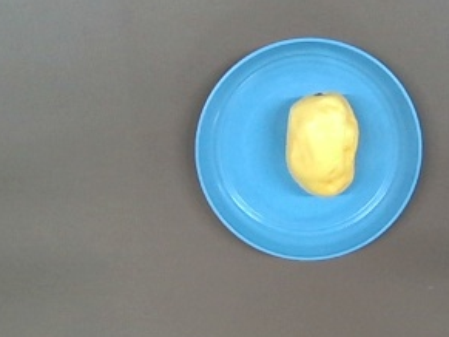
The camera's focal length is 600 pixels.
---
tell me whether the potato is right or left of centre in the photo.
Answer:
right
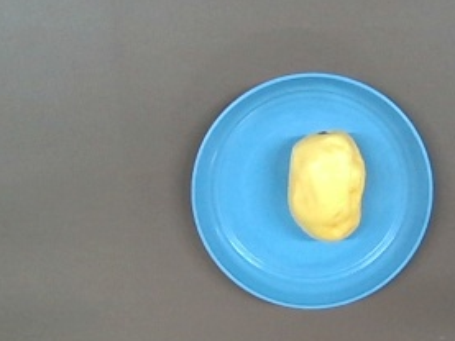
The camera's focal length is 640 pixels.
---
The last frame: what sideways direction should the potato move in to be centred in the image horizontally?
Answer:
left
